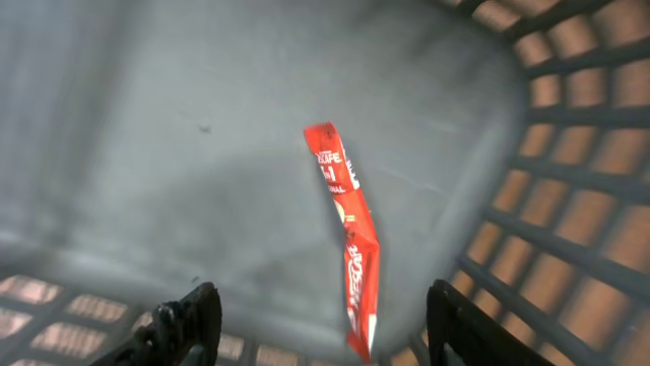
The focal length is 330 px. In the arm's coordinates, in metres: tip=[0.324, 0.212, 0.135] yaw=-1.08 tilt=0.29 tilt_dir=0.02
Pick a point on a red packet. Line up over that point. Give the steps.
Red packet: at (321, 135)
Spot straight below the gripper: (300, 201)
Error right in the image ≈ 0.014 m
Error up in the image ≈ 0.040 m
Image right, in the arm's axes = (cos(yaw), sin(yaw)) = (cos(-1.08), sin(-1.08)) = (0.471, -0.882)
Image up, in the arm's axes = (-sin(yaw), cos(yaw)) = (0.882, 0.471)
Move = error right × image right + error up × image up = 0.014 × (0.471, -0.882) + 0.040 × (0.882, 0.471) = (0.042, 0.006) m
Goal = tip + move = (0.324, 0.212) + (0.042, 0.006) = (0.366, 0.218) m
Distance to move = √(0.042² + 0.006²) = 0.042 m
Lined up already (within 0.02 m)? 0.042 ≥ 0.02, so no
